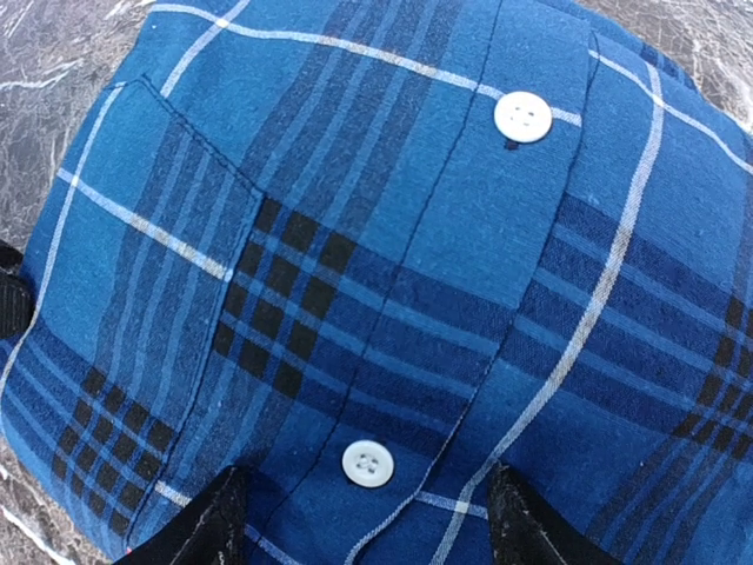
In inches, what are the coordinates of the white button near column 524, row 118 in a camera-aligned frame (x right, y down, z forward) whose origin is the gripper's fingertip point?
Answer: (1.5, -3.6, -0.3)
